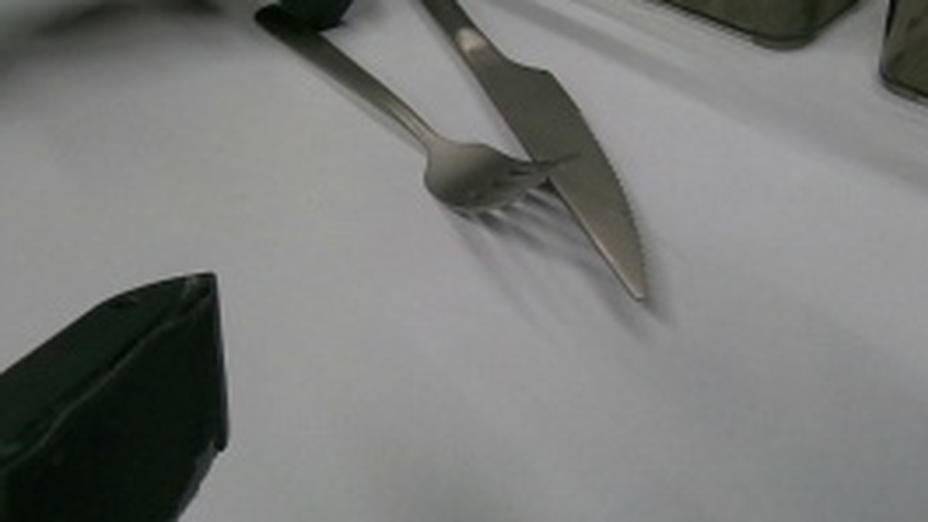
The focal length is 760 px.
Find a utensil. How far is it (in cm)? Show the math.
Pixel: (530, 96)
Edge pixels: (506, 122), (557, 85)
Span in pixels = √((557 − 506)² + (122 − 85)²) = 63 px
Actual span ≈ 1.9 cm
Distance from the camera = focal length × actual span ÷ span in pixels = 760 × 1.9 ÷ 63 = 22.9 cm
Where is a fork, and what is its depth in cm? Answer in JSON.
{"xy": [478, 180], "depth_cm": 20.5}
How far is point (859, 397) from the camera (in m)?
0.144
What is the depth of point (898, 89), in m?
0.201
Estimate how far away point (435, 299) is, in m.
0.182
